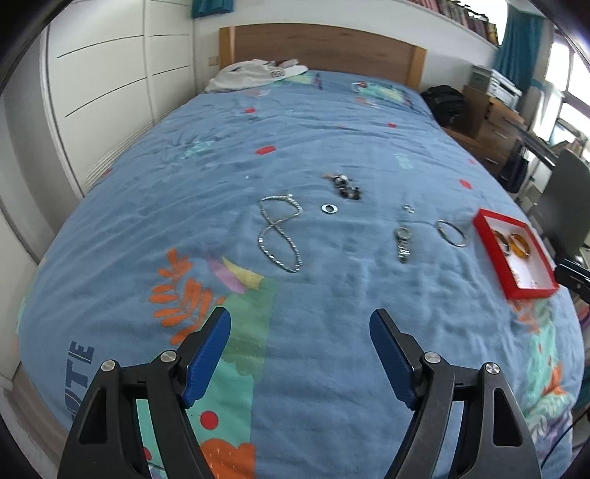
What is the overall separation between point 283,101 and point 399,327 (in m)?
0.95

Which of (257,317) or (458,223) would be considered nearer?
(257,317)

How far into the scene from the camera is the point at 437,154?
606mm

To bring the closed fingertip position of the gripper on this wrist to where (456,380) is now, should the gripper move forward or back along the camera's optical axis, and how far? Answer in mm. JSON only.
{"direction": "back", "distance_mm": 73}

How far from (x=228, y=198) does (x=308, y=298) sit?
0.22 meters

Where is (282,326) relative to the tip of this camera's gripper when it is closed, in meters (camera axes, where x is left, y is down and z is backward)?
(0.019, 0.049, -0.112)

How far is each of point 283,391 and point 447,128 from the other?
1860 millimetres

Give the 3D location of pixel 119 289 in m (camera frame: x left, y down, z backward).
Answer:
(0.260, 0.056, -0.250)

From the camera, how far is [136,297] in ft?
0.81

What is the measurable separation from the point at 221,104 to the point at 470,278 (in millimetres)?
1038

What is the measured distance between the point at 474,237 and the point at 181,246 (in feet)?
1.71

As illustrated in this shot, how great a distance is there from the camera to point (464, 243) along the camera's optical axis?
33.8 cm

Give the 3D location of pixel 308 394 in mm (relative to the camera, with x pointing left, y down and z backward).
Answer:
(-9, 144, -196)

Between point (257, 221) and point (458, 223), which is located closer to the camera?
point (257, 221)

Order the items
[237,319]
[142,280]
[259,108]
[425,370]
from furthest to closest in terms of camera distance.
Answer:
[259,108] → [142,280] → [237,319] → [425,370]

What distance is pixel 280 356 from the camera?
22.1 cm

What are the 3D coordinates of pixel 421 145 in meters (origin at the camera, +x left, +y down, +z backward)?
(-0.414, -0.357, -0.630)

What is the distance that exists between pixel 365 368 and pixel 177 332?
0.709ft

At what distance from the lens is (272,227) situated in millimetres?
329

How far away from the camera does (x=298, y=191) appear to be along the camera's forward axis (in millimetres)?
385

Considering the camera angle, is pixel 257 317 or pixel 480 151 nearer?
pixel 257 317

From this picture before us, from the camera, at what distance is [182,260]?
286 mm

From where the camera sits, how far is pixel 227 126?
59.0 cm

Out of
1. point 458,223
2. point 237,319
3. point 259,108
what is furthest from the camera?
point 259,108

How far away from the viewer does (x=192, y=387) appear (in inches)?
2.41

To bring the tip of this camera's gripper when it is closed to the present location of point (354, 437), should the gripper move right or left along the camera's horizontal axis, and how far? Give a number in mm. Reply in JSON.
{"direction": "right", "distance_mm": 55}

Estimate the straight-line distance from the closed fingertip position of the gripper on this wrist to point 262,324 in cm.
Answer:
12.7
